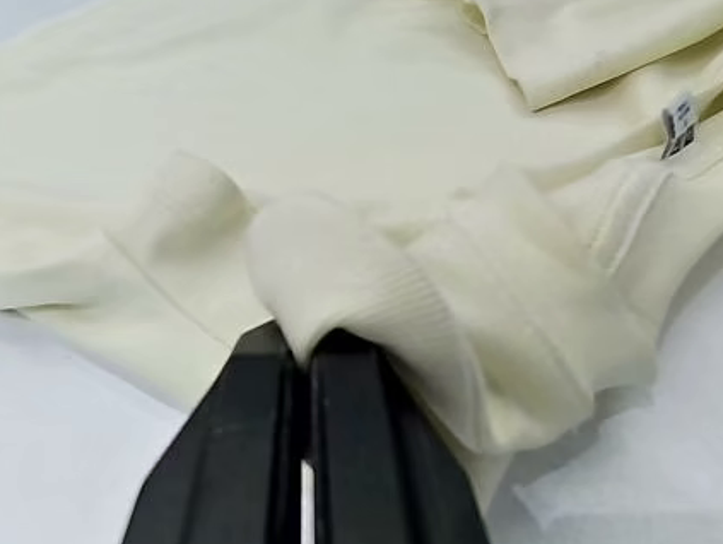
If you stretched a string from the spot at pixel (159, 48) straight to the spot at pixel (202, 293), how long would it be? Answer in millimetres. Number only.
226

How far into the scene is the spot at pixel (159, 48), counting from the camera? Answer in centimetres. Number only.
31.7

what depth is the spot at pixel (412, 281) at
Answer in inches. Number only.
2.9

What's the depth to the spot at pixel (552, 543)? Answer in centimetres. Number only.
10.6

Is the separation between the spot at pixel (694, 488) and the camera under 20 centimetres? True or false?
true

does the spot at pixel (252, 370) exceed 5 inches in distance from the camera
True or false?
false

